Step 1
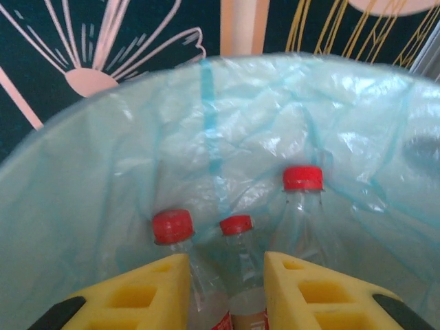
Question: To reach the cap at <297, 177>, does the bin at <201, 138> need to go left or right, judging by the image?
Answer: right

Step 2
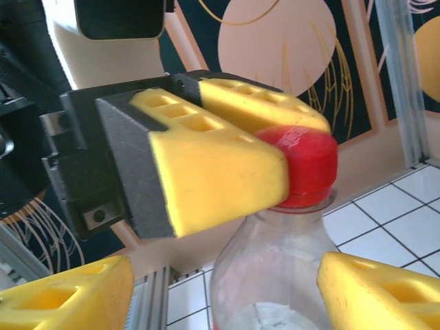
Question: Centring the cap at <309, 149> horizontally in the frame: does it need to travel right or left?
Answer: left

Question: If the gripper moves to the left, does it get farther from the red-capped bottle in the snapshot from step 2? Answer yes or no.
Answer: yes

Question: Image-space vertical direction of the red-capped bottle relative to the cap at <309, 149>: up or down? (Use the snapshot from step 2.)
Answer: down

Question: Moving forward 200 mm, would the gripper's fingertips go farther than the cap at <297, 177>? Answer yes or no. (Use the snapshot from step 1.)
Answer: yes

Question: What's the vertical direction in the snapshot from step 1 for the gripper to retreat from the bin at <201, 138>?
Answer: down

